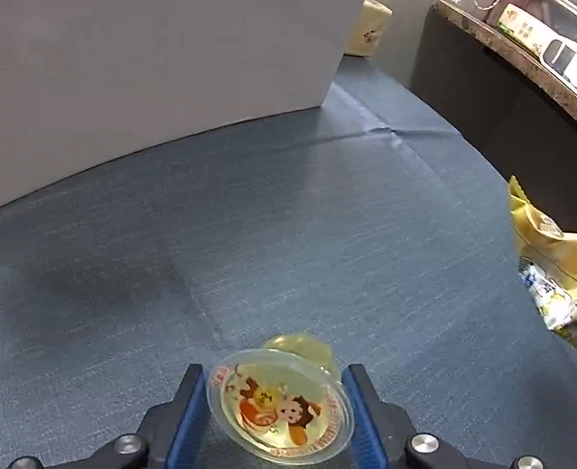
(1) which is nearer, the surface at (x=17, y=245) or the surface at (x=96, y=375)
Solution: The surface at (x=96, y=375).
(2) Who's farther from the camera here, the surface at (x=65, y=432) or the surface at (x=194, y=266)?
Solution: The surface at (x=194, y=266).
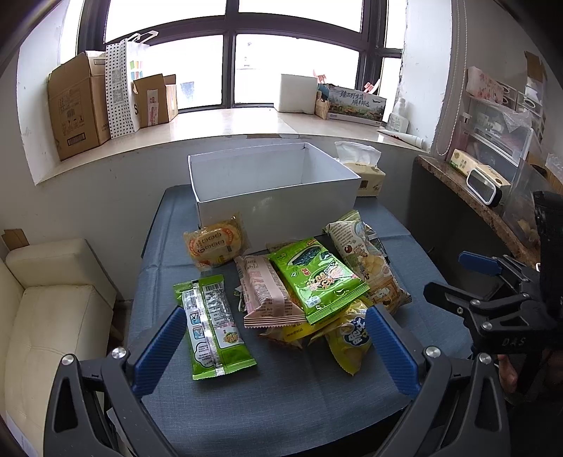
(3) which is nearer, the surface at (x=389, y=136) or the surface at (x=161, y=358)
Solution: The surface at (x=161, y=358).
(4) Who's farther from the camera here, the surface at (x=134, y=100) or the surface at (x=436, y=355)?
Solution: The surface at (x=134, y=100).
